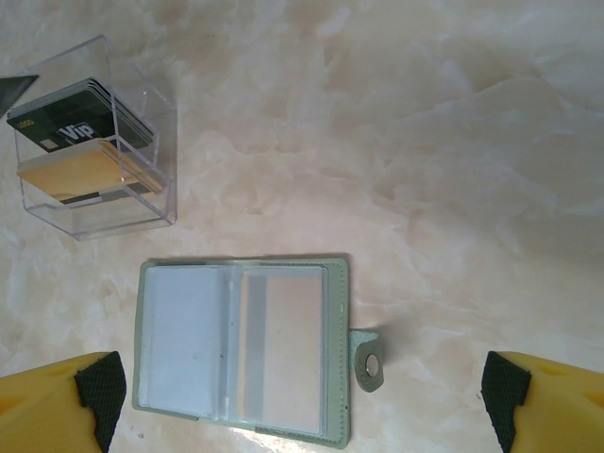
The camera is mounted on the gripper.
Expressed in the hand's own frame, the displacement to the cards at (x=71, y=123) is 15.9 centimeters left, 2.9 centimeters up and 19.3 centimeters forward.
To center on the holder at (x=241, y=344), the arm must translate left.
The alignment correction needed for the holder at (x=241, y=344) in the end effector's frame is 3.8 centimeters left and 9.3 centimeters down.
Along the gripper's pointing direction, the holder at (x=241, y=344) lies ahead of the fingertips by 10.9 centimeters.
